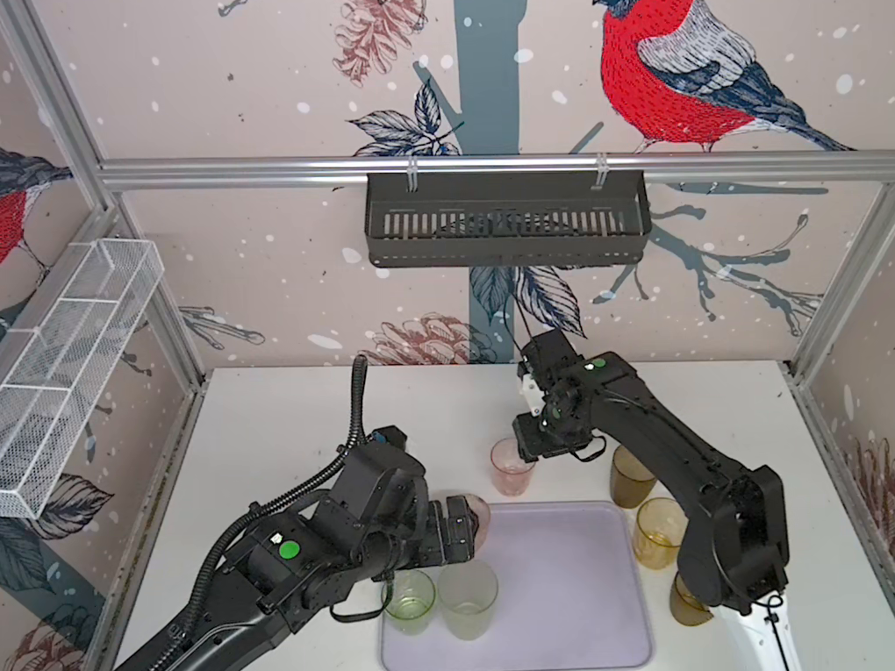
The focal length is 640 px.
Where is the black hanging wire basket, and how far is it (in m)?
(443, 220), 1.075 m
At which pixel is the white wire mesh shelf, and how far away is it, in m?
(6, 467), 0.704 m
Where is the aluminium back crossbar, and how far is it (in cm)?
(882, 167), 92.6 cm
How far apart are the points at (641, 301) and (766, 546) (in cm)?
64.7
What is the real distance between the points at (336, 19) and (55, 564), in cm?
81.7
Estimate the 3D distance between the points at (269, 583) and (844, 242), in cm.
105.9
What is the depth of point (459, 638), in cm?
89.2
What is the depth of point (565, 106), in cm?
90.9
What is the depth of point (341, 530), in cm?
53.0
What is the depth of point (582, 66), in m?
0.868
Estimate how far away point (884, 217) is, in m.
0.992
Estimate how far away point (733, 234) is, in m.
1.057
